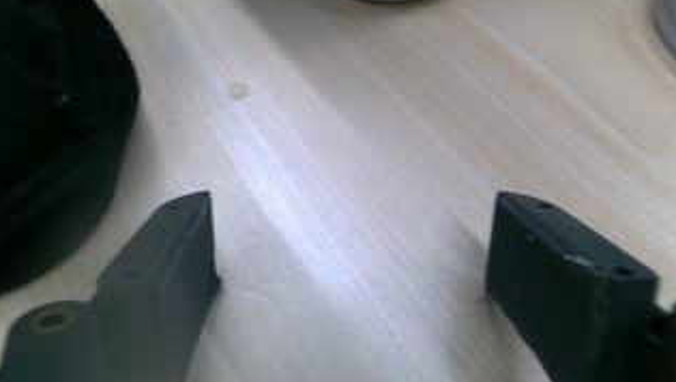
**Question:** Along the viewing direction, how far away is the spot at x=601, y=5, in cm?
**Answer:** 15.3 centimetres.

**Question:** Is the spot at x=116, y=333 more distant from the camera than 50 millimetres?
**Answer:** Yes.

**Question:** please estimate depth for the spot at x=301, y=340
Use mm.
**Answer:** 99 millimetres.

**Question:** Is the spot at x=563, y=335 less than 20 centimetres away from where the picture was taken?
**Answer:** Yes.

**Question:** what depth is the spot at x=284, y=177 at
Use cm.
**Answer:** 11.8 centimetres.

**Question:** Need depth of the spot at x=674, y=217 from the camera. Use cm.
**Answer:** 11.8 centimetres.

